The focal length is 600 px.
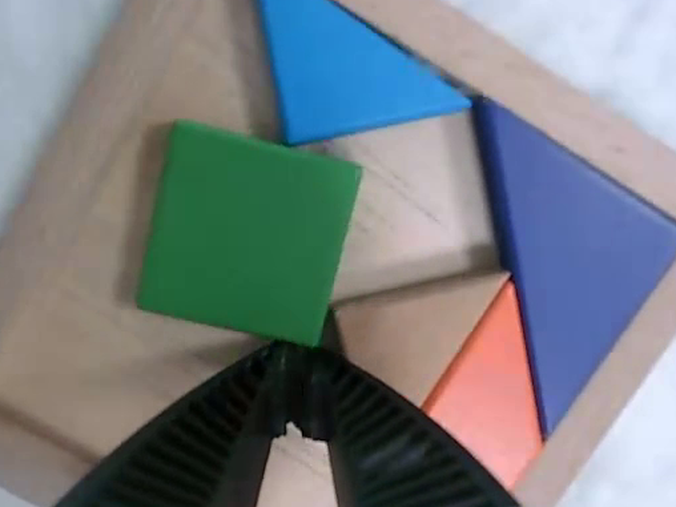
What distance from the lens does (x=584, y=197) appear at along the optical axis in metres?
0.119

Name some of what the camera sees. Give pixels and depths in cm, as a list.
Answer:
- light blue triangle [339, 60]: 11.4 cm
- dark blue triangle [579, 254]: 12.0 cm
- green square [249, 233]: 11.6 cm

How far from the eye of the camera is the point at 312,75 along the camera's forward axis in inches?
4.47

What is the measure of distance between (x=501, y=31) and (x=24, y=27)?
0.302ft

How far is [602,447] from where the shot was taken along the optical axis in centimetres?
13.3

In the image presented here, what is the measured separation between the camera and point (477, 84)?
0.378 ft

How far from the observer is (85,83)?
0.378ft

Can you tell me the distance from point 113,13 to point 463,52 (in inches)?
2.64

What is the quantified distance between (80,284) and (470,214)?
0.262 ft

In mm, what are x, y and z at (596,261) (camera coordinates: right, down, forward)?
(50, 2, 120)

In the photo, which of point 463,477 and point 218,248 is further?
point 218,248

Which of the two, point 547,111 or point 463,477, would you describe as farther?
point 547,111

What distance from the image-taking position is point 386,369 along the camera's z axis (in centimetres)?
12.0

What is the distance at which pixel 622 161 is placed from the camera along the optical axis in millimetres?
119

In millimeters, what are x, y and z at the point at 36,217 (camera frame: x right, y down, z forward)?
(-60, -7, 117)

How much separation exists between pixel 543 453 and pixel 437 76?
0.255ft

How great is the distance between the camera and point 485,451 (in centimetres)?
12.4
